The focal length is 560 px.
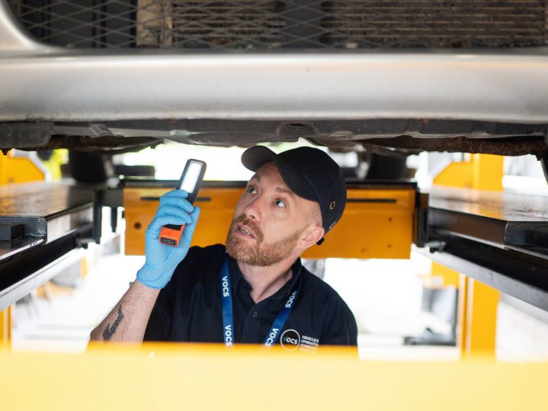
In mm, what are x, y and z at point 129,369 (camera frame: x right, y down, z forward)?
(-147, 167, 568)

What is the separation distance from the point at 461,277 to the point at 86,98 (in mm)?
2587

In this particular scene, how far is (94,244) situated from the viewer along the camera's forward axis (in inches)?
102

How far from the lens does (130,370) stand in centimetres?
57

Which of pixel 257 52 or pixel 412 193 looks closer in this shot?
pixel 257 52

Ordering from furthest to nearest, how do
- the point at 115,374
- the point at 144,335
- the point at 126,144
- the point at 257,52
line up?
the point at 126,144
the point at 144,335
the point at 257,52
the point at 115,374

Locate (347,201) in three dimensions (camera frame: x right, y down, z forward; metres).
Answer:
(0.32, -0.02, 2.45)

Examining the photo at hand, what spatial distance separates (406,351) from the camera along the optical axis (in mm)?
3776

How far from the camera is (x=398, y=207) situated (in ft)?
8.05

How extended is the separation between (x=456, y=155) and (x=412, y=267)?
93 cm

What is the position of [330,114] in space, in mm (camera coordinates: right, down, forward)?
(114, -183, 1131)

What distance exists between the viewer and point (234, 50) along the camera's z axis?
1110mm

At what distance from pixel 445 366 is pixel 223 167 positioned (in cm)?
787

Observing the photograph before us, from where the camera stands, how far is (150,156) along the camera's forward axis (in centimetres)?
939

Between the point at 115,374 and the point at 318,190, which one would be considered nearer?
the point at 115,374

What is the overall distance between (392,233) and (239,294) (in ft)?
3.12

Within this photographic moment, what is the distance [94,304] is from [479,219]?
3.66m

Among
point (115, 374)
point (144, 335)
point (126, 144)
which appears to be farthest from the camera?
point (126, 144)

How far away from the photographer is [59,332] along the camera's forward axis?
4.26 metres

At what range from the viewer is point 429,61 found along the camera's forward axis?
1.10 metres

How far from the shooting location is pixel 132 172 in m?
3.99

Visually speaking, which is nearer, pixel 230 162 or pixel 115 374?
pixel 115 374

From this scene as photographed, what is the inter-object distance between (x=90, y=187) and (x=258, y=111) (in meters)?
2.69
